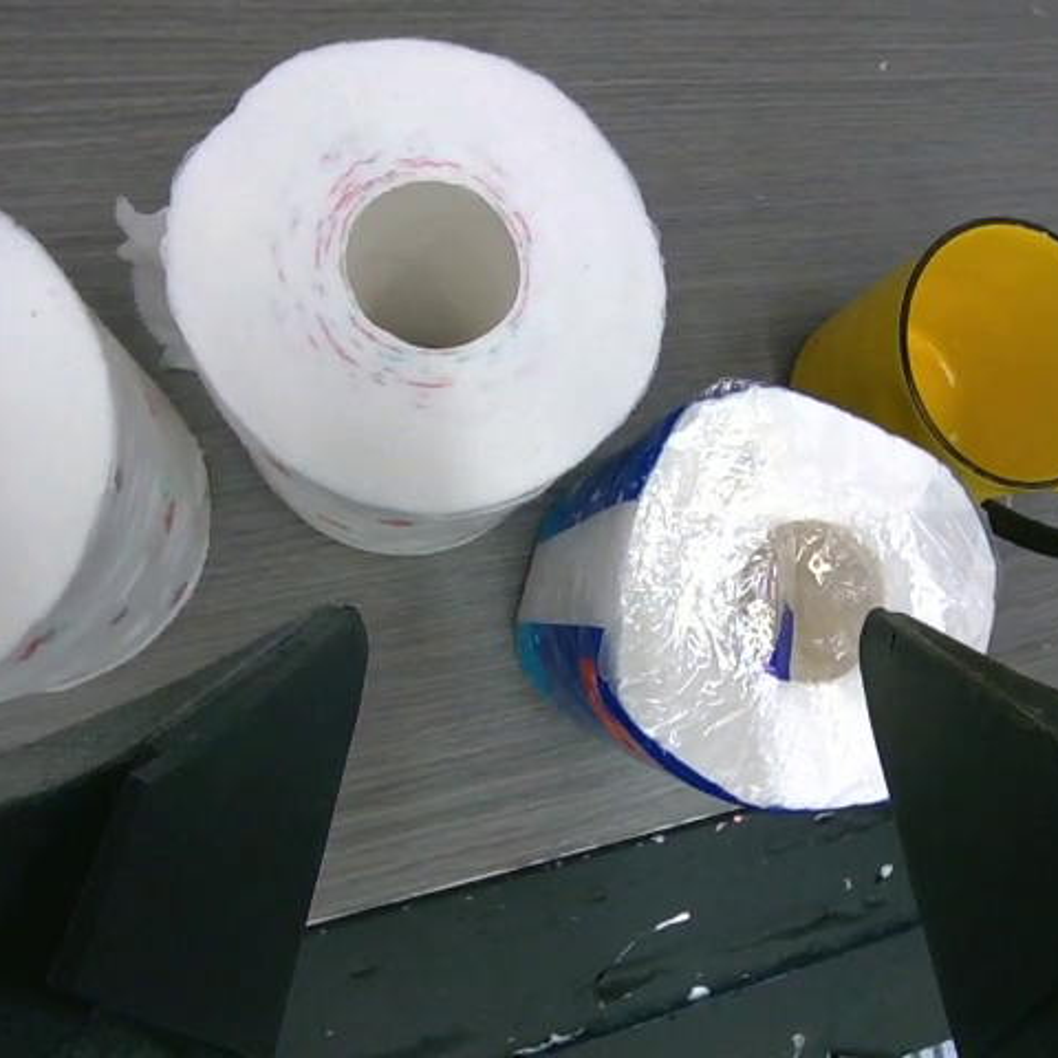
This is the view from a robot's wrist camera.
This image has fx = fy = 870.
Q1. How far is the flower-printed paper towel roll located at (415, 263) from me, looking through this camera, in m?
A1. About 0.191 metres from the camera.

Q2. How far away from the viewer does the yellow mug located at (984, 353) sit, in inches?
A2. Around 13.1 inches.

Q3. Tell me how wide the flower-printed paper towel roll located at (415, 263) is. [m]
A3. 0.106 metres wide.

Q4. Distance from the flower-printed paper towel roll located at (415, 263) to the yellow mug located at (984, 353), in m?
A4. I'd say 0.233 metres.

